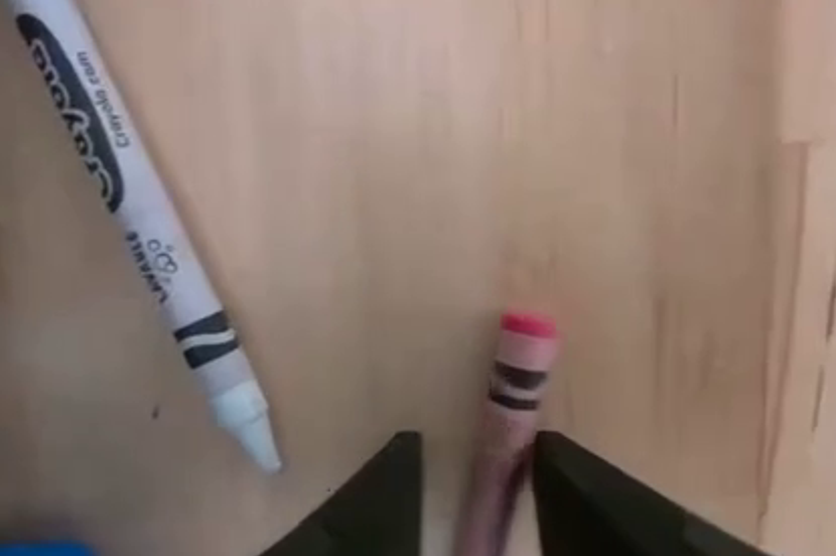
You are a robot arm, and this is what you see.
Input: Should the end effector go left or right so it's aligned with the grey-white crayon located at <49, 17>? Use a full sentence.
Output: To bring the tool in line with the grey-white crayon located at <49, 17>, nudge it left.
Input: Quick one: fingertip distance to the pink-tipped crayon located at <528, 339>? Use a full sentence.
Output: The pink-tipped crayon located at <528, 339> is located 2.3 centimetres from the end effector's fingertips.
